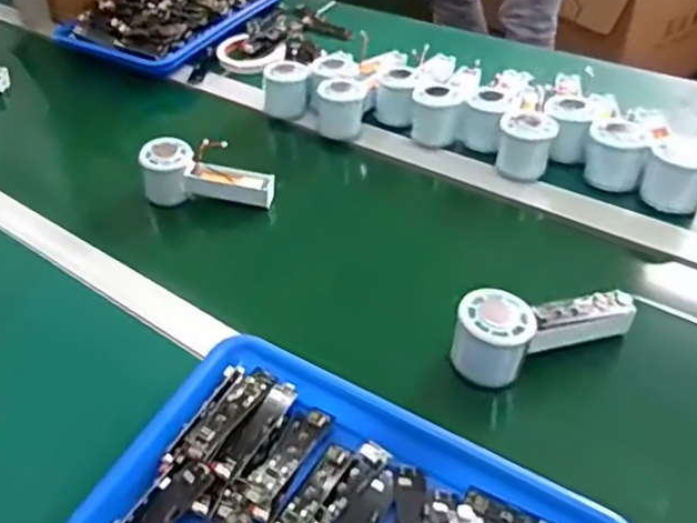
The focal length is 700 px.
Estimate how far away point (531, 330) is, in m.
0.557
